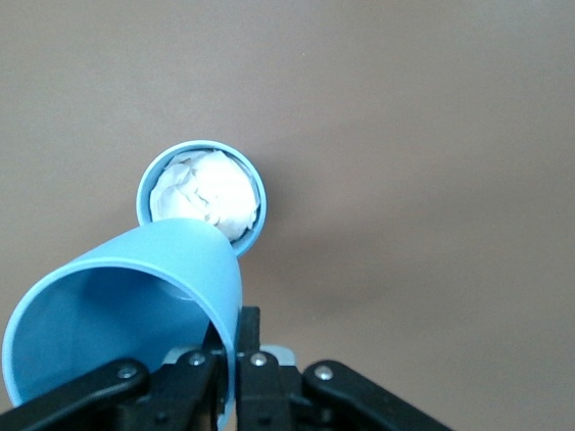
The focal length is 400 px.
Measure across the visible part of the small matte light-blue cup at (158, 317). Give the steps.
True span ≈ 7.1 cm
Opposite edges: (20, 303), (236, 326)
Span in pixels = √((236 - 20)² + (326 - 303)²) = 217 px
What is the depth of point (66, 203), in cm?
34.5
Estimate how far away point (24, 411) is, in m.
0.09
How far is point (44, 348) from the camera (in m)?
0.14
